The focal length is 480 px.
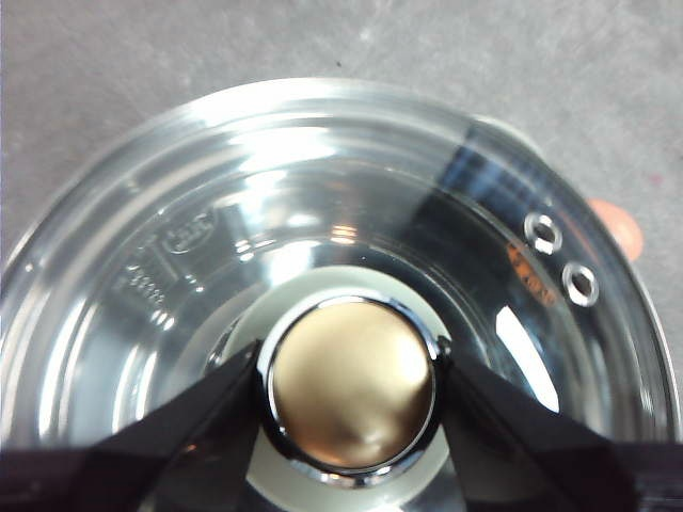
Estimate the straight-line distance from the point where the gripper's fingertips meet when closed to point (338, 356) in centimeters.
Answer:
1.6

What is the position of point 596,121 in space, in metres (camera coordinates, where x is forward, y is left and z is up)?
(0.411, -0.208, 0.114)

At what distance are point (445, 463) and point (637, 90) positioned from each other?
40.9 centimetres

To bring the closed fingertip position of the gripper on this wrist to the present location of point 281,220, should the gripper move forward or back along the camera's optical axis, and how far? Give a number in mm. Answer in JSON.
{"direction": "forward", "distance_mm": 80}

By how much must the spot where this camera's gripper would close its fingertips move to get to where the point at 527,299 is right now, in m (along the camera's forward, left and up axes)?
(0.062, -0.071, 0.010)

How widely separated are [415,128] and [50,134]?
0.985 ft

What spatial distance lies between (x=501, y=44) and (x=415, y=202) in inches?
11.81

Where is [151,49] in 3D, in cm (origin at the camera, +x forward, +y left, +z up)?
(39.8, 16.2, 17.0)

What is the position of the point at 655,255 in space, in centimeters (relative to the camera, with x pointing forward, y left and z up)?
(36.9, -23.2, 0.1)

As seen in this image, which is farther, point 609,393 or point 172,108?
point 172,108

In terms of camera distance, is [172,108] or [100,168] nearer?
[100,168]

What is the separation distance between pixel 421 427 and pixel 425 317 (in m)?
0.035

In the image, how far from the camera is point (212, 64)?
1.308 feet

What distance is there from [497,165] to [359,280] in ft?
0.285

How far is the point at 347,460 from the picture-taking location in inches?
4.42

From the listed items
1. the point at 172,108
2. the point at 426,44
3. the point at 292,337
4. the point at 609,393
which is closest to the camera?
the point at 292,337

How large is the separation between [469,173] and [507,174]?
0.015 m

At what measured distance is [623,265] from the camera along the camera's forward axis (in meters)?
0.178

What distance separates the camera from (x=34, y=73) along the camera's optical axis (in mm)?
380

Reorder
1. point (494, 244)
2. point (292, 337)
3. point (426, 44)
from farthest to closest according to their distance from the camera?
1. point (426, 44)
2. point (494, 244)
3. point (292, 337)

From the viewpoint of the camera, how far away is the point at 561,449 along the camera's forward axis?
8.0cm

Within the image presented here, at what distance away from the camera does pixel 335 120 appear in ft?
0.654

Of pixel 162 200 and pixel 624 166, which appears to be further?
pixel 624 166

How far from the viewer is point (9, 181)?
34.6cm

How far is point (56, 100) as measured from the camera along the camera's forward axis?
37.3cm

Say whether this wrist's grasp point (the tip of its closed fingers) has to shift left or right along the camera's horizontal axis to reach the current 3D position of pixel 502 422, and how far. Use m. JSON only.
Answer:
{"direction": "right", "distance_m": 0.029}

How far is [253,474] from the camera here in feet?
0.436
